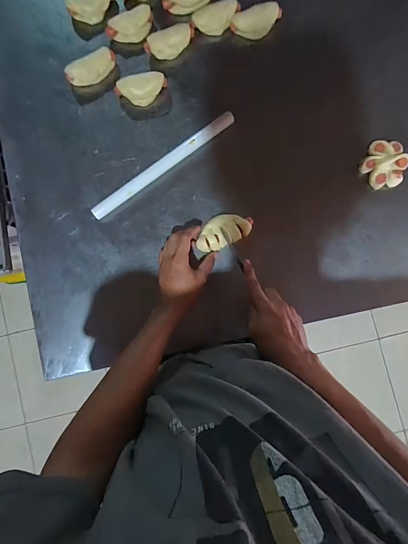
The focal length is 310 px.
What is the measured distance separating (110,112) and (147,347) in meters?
0.430

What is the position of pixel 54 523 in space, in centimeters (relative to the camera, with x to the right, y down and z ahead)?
(-11.5, 19.3, 23.6)

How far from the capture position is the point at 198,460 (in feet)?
0.812

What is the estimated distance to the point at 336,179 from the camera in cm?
54.0

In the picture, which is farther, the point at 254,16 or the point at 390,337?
the point at 390,337

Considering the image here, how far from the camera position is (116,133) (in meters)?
0.561

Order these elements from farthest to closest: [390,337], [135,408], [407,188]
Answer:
[390,337] > [407,188] > [135,408]

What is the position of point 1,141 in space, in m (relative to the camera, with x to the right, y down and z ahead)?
(-0.374, -0.241, 0.570)

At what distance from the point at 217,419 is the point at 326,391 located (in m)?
0.164

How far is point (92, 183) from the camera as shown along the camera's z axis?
549mm

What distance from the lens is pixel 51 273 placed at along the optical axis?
0.538 metres

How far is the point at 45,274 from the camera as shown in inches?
21.22

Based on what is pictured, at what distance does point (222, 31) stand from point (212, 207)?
0.322 metres

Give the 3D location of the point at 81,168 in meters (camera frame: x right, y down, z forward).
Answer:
(-0.219, -0.185, 0.551)

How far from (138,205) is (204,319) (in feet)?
0.794

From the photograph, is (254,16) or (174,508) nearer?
(174,508)

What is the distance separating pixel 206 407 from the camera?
1.104 feet

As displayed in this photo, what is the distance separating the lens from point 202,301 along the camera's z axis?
584 millimetres

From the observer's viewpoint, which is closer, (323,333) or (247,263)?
(247,263)

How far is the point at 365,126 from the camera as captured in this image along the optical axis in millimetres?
557

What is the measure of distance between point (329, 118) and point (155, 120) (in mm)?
317

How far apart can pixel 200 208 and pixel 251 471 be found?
408 millimetres

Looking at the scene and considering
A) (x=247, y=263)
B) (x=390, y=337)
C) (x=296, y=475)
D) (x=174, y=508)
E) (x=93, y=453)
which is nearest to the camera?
(x=174, y=508)
